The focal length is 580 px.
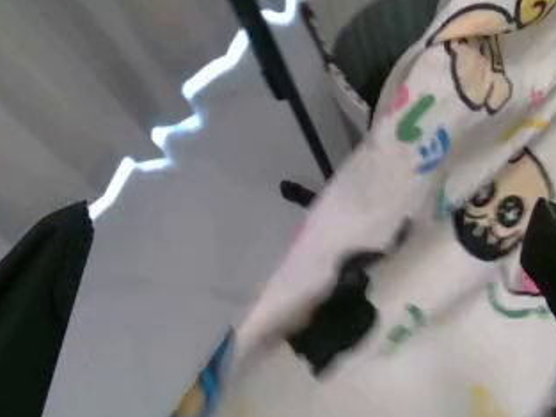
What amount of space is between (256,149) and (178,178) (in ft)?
0.757

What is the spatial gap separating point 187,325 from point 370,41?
76.1cm

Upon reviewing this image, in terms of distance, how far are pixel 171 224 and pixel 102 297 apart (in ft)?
0.839

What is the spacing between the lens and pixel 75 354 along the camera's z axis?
1375mm

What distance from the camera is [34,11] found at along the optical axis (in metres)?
1.316

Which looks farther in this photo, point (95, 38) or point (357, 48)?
point (95, 38)

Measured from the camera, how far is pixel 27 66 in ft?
4.565

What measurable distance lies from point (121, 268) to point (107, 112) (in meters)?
0.438

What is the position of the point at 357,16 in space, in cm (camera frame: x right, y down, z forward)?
(16.7, -40.0, 122.8)

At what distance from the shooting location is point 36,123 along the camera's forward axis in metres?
1.472

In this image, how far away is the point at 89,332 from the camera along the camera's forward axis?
55.21 inches

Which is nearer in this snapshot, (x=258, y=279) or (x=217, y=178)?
(x=258, y=279)

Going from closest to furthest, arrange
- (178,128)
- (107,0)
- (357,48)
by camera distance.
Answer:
(357,48)
(107,0)
(178,128)

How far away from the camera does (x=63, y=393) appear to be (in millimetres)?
1328

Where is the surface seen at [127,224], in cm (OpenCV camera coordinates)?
(-40.8, 4.5, 155.1)

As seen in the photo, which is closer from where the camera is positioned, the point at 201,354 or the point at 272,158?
the point at 201,354

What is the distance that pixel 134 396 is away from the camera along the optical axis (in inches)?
50.05

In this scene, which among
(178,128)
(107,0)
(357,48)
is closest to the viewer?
(357,48)

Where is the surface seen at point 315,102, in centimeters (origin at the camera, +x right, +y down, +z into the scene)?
(10.0, -28.5, 157.1)

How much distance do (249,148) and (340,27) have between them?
0.468 m

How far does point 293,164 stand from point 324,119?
15.2 centimetres

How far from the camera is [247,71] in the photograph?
5.646 feet

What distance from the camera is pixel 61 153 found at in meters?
1.568
